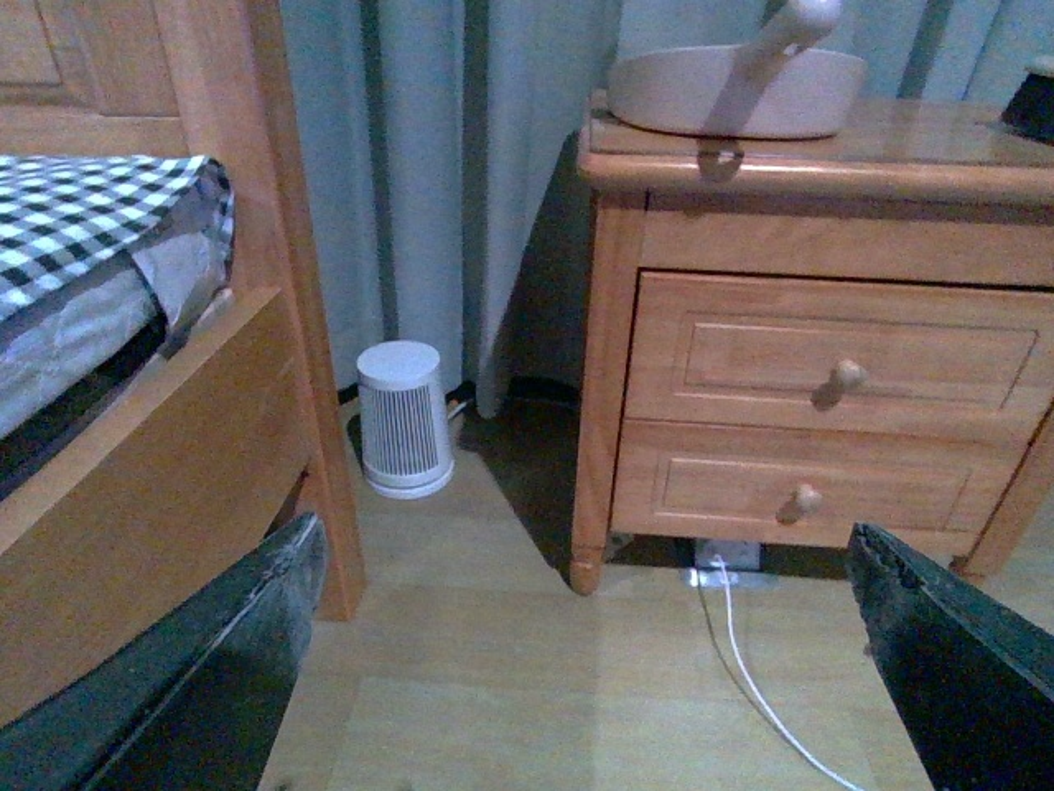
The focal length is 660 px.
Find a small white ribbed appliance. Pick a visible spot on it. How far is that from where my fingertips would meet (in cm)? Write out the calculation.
Where the fingertips would meet: pixel (584, 541), depth ≈ 10.2 cm
Small white ribbed appliance: pixel (404, 417), depth ≈ 86.7 cm
Ahead = object depth - fingertip depth = 86.7 - 10.2 = 76.5 cm
Right of the fingertips ≈ -17.0 cm
Down from the fingertips ≈ -0.2 cm
Distance = √(ahead² + right² + down²) = √(76.5² + (-17.0)² + (-0.2)²) = 78.4 cm
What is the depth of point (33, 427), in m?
0.315
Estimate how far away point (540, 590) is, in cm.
77.3
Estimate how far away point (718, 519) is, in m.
0.677
